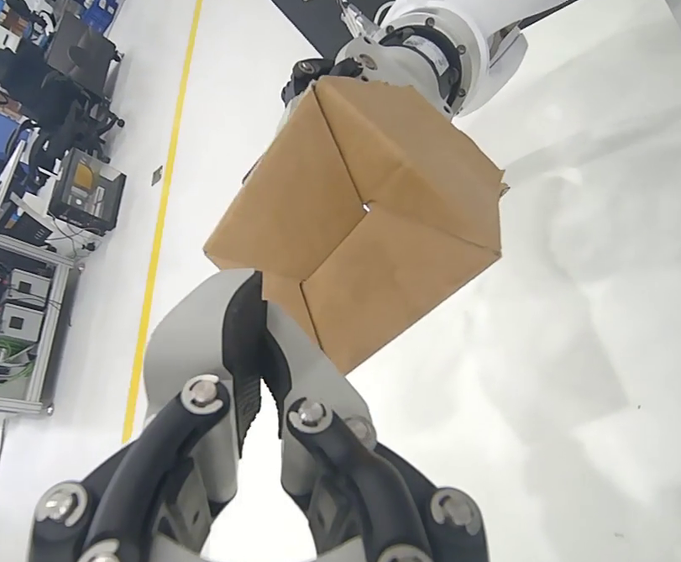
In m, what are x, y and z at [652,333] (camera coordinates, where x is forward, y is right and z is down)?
(0.342, 0.236, 0.041)

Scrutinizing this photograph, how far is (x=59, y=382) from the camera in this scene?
2.507m

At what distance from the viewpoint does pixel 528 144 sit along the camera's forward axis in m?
0.449

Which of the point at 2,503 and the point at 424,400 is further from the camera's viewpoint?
the point at 2,503

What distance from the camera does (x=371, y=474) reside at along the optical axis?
7.3 cm

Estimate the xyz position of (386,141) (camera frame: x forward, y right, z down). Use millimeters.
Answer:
(134, 14, -44)

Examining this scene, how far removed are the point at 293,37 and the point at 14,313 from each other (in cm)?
249.7

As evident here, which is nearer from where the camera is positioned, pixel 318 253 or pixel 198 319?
pixel 198 319

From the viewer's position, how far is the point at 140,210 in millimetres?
2517

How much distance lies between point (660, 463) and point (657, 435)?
0.019 metres

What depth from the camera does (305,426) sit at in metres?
0.081

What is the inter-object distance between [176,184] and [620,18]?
2.285 metres

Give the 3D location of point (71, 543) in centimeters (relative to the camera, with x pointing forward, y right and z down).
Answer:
(5.6, -4.4, 4.4)

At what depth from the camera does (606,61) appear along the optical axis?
42.8cm

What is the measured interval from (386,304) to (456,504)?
0.260 ft

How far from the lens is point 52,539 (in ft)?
0.183

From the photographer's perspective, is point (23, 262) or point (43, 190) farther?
point (43, 190)

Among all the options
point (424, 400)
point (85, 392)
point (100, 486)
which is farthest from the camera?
point (85, 392)

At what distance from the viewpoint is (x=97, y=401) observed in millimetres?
2099

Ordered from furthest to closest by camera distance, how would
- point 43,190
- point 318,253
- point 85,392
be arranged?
point 43,190 > point 85,392 > point 318,253

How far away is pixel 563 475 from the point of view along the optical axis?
342mm

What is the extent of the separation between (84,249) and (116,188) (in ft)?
1.877

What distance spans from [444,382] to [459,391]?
16 millimetres
